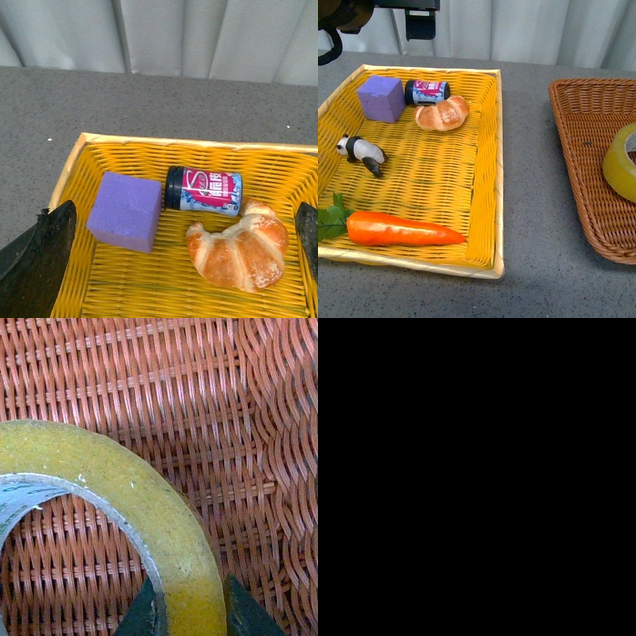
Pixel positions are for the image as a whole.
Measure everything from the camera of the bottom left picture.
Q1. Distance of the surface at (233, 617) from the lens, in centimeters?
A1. Roughly 8.4 cm.

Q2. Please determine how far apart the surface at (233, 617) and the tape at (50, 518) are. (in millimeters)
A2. Just about 108 mm.

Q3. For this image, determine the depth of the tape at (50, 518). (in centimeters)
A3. The tape at (50, 518) sits about 16.6 cm away.

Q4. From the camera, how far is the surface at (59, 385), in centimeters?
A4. The depth is 17.9 cm.

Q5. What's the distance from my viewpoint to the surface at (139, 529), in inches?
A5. Roughly 3.6 in from the viewpoint.

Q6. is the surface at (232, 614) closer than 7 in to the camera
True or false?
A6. True

